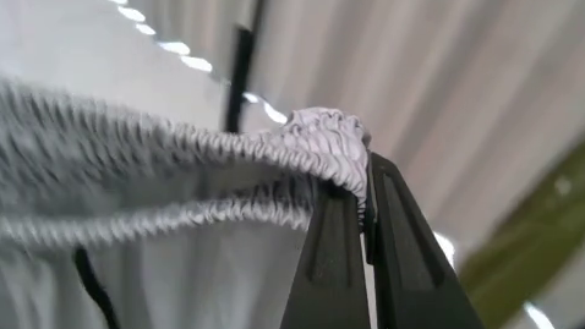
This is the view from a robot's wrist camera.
### Please tell me the depth of the spot at pixel (289, 93) as seen from the camera. (Unit: meters)
Approximately 1.65 m.

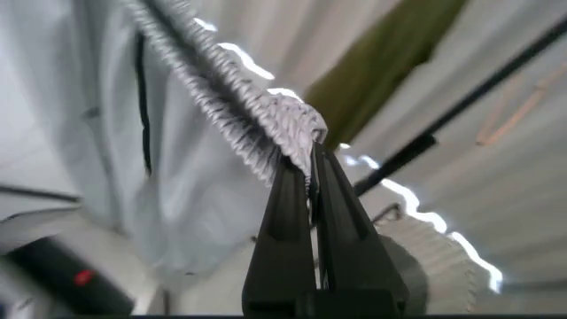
### Please tell me the depth of the spot at pixel (410, 174) as seen from the camera. (Unit: meters)
Approximately 1.41 m.

